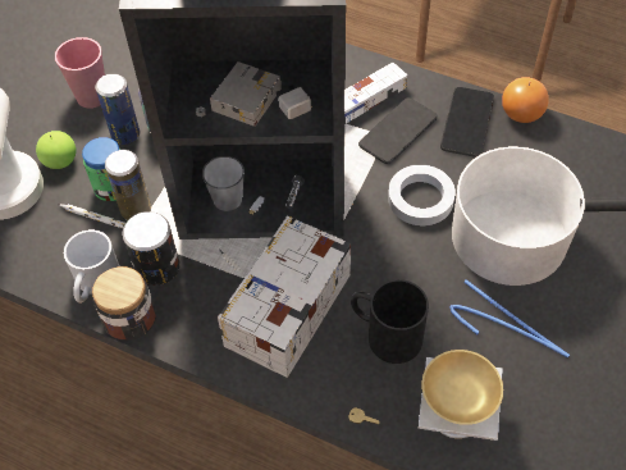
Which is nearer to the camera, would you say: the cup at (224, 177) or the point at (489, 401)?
The point at (489, 401)
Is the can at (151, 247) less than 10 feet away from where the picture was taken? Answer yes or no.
Yes
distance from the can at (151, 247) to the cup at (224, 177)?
Roughly 0.7 feet
